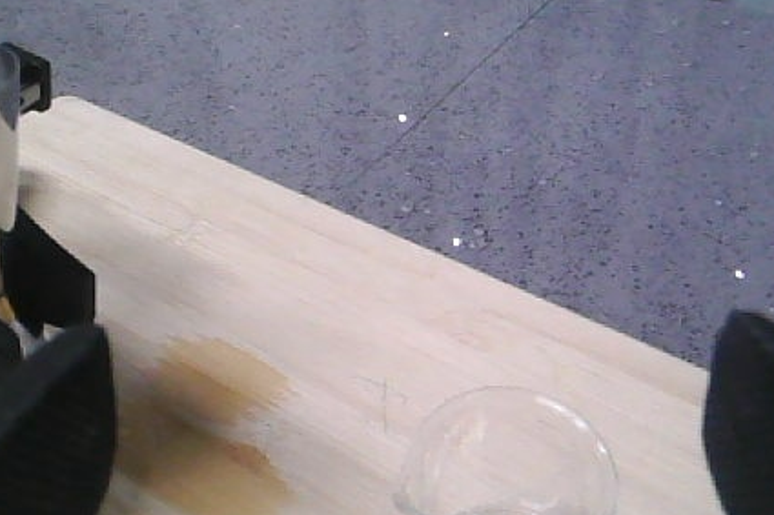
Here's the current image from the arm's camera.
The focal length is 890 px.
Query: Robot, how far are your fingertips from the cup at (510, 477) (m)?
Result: 0.132 meters
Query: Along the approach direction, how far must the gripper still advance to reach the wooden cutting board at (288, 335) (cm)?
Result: 18.1 centimeters
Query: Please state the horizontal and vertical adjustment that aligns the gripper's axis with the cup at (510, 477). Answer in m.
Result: 0.024 meters to the right and 0.094 meters down
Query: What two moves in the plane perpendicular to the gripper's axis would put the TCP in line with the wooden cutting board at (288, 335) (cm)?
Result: 4.7 centimeters to the left and 11.0 centimeters down
